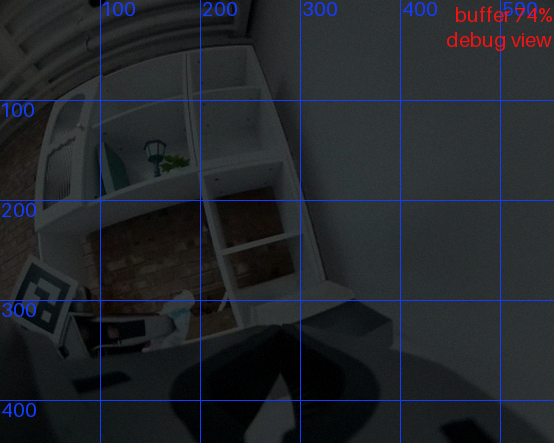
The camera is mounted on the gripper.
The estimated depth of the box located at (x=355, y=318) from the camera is 11 inches.
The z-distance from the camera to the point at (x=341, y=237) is 26 inches.
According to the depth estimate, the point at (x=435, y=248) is 12 inches from the camera.
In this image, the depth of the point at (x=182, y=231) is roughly 29 inches.
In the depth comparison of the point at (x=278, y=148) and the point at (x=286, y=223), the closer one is the point at (x=278, y=148).
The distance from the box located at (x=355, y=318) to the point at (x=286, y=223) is 18 inches.
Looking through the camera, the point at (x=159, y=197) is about 22 inches away.
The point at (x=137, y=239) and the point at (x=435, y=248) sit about 42 inches from each other.
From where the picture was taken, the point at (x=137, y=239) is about 26 inches away.
